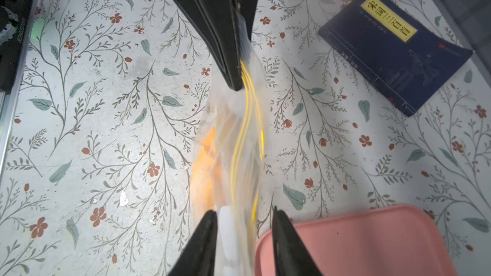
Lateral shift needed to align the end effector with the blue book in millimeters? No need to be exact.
238 mm right
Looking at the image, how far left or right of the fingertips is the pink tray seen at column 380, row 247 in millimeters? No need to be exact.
152 mm right
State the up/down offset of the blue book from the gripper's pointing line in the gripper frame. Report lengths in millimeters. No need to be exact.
20 mm up
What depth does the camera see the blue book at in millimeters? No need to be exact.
295 mm
